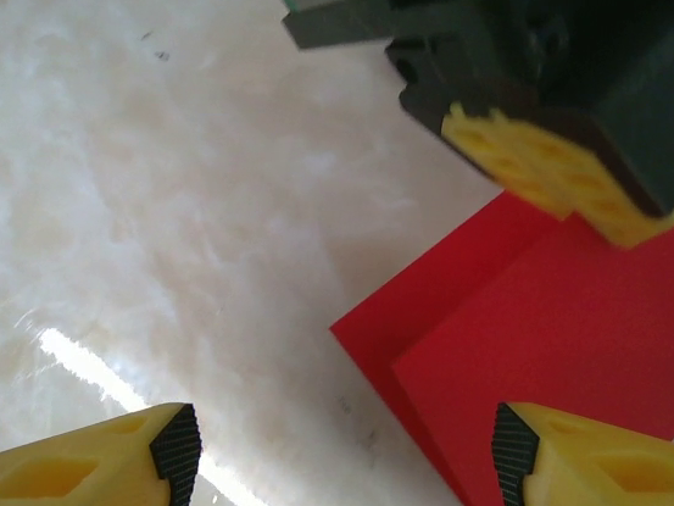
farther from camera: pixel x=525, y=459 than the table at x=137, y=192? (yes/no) No.
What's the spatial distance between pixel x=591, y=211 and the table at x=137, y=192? 14.0 centimetres.
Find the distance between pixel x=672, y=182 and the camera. 8.2 centimetres.
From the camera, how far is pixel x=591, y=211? 10.5 centimetres.
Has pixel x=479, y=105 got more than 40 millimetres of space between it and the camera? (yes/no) Yes.
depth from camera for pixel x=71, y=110 16.9 centimetres.
